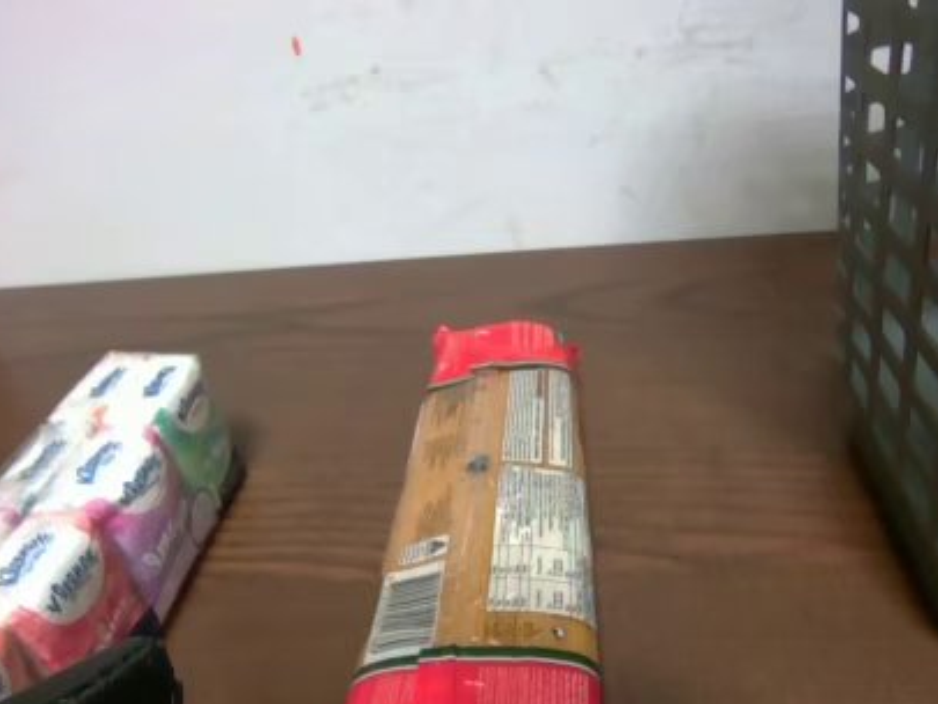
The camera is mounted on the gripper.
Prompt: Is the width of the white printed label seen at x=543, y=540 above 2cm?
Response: yep

